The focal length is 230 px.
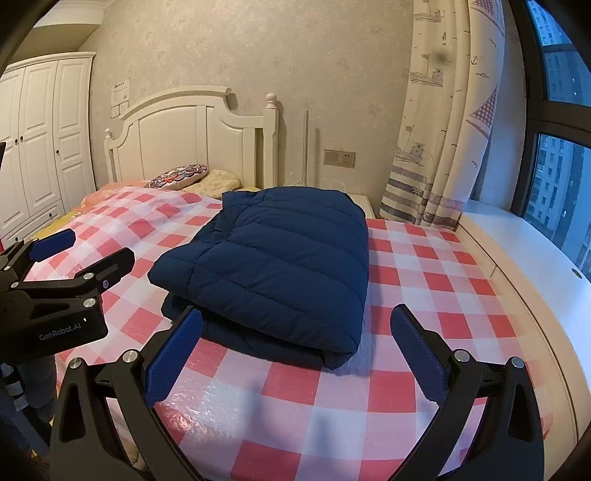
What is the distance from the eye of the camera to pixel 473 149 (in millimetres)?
421

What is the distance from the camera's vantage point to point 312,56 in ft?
3.02

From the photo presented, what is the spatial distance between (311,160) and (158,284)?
45.04 inches

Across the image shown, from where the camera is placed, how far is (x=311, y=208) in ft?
1.16

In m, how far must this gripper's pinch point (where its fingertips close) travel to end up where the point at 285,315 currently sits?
0.08

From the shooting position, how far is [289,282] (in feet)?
0.73

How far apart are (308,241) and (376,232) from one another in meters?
0.31

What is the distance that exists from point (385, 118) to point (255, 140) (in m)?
0.73

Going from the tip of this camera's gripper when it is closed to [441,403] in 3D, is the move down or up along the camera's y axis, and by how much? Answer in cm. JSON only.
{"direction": "down", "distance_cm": 1.8}

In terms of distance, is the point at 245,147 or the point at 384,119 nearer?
the point at 384,119

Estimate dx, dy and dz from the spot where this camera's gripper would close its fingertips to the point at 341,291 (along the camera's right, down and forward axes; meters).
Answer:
(0.045, 0.012, 0.099)

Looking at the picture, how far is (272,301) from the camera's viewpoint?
8.30 inches

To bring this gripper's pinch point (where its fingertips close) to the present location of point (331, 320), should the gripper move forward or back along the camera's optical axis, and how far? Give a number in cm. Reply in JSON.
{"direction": "forward", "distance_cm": 7.4}

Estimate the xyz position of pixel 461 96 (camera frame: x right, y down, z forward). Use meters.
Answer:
(0.437, -0.393, 0.388)

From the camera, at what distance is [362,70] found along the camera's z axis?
91.6cm

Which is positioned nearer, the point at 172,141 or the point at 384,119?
the point at 384,119

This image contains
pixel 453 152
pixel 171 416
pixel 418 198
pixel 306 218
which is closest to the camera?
pixel 171 416

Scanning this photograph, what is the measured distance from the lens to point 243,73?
1.02 meters

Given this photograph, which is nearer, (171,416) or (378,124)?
(171,416)

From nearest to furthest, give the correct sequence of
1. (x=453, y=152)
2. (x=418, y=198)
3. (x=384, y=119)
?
1. (x=453, y=152)
2. (x=418, y=198)
3. (x=384, y=119)

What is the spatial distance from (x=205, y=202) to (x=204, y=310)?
1.651 feet

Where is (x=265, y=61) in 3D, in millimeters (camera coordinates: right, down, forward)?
(-182, -1028, 973)

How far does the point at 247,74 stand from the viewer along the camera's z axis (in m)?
1.02

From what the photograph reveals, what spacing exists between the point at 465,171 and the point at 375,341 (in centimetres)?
51.4

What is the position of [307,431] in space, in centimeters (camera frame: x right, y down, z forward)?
(1.0, 18.2, 16.7)

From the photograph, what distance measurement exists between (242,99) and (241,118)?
0.13 metres

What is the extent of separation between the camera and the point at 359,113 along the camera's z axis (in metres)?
1.04
